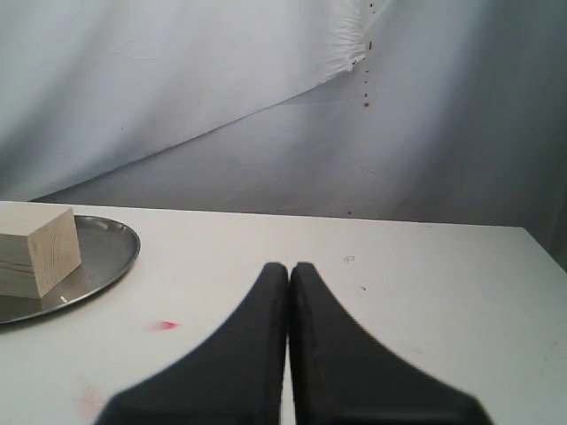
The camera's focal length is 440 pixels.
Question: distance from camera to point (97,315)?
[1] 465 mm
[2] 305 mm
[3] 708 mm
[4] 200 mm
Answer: 1

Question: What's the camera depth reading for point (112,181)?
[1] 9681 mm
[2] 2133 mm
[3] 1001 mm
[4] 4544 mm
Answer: 3

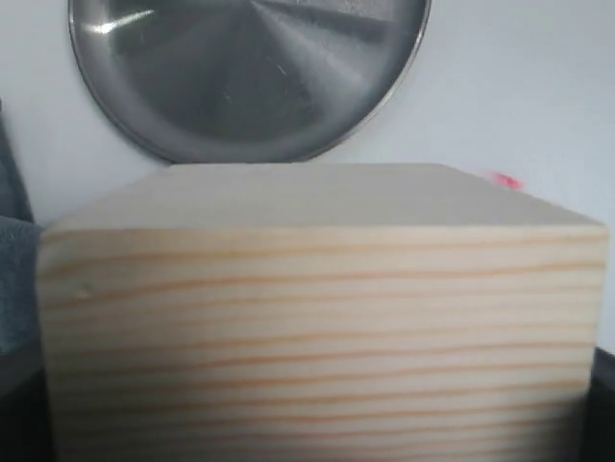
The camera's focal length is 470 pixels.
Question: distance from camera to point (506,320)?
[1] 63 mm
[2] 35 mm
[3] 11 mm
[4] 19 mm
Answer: 1

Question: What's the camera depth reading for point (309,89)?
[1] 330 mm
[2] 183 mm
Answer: 1

